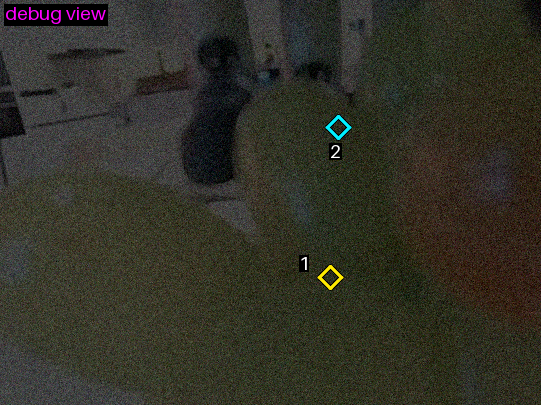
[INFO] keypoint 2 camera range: 3 inches
